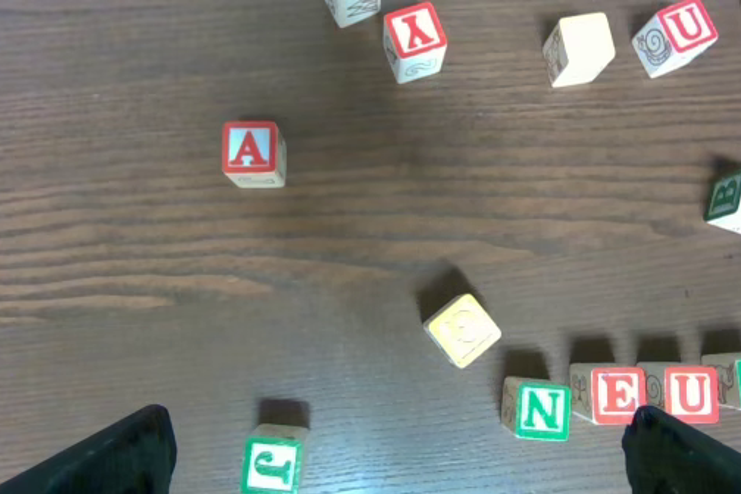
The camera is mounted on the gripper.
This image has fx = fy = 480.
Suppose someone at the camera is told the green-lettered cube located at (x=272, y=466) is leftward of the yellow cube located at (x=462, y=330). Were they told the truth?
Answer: yes
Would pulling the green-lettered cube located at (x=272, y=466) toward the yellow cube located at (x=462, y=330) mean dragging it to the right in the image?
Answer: yes
